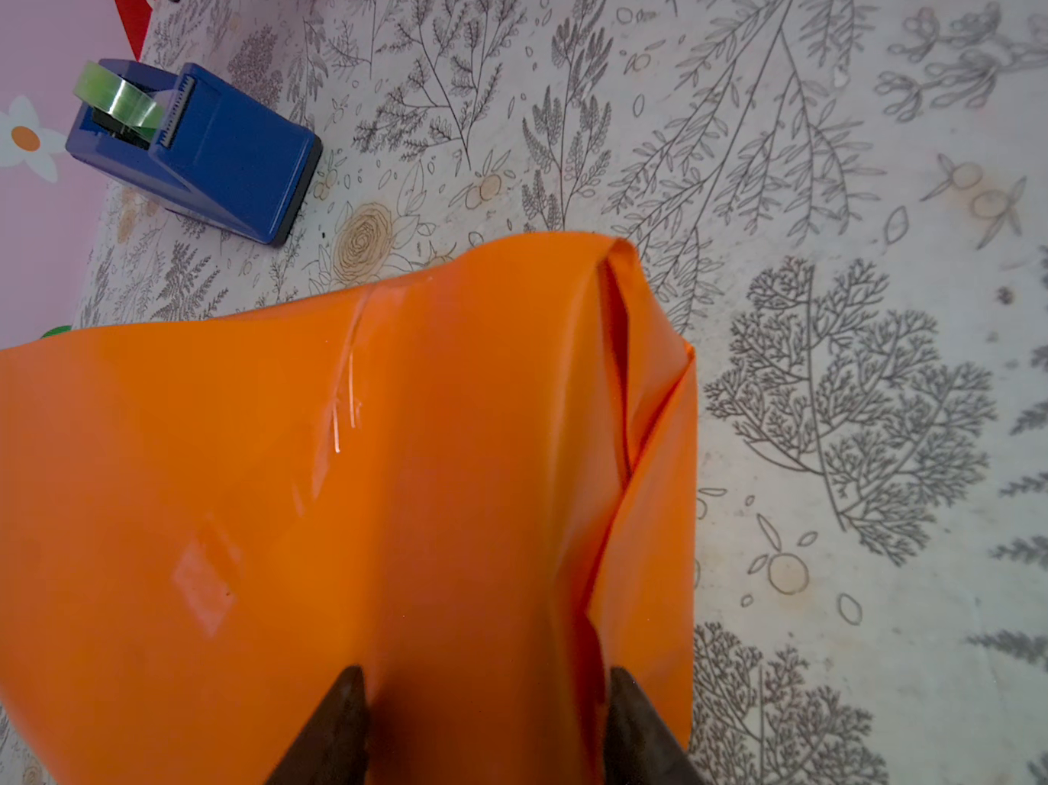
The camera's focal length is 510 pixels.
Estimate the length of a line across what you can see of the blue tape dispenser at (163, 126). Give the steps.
Real size ≈ 12.9 cm
Edge pixels: (78, 80), (302, 201)
Apparent size = √((302 − 78)² + (201 − 80)²) = 255 px
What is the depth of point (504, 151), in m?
0.210
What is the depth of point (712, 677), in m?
0.132
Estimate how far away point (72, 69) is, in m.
0.468
